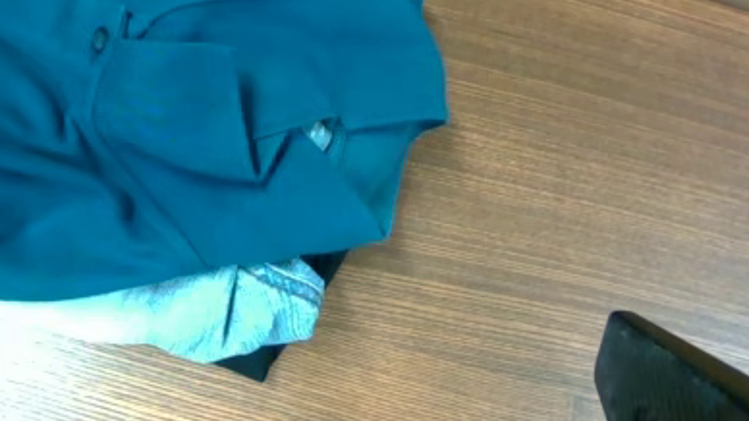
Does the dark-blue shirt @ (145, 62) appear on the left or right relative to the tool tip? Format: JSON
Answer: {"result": "left"}
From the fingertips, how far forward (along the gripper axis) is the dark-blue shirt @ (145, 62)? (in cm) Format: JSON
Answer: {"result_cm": 17}
